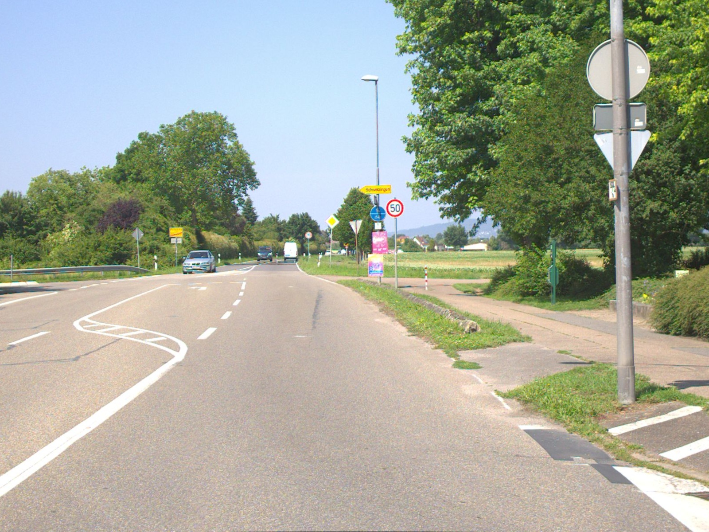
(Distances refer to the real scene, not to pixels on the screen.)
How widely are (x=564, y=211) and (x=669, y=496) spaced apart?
31.8m

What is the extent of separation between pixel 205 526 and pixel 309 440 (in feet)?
12.7

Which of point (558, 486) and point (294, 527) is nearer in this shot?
point (294, 527)

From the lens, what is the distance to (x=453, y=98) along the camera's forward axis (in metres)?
52.4

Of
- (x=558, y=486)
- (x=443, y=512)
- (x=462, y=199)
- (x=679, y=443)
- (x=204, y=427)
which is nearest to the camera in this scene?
(x=443, y=512)

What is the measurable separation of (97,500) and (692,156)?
33.3m

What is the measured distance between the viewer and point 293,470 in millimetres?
10425

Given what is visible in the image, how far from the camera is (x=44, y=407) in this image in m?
14.3

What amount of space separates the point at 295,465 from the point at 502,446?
1.95 meters

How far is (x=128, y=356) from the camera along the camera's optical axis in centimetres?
2013

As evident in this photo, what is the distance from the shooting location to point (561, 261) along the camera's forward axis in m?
48.8

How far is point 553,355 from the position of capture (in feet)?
68.0

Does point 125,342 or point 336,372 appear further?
point 125,342

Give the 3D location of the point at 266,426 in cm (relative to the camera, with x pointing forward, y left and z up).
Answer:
(1300, 75, -136)

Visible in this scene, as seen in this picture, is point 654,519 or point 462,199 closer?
point 654,519

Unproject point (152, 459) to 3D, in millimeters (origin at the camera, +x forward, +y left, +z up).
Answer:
(10934, 1457, -1386)

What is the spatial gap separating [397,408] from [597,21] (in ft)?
107

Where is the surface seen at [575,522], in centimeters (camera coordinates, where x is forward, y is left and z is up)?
(868, -126, -145)

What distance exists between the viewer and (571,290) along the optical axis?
48.1 m

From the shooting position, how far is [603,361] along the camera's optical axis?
19.6 m

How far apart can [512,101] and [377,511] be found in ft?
138

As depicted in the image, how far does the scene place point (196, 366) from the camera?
61.8 ft

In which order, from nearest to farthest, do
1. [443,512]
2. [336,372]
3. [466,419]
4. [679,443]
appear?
[443,512]
[679,443]
[466,419]
[336,372]
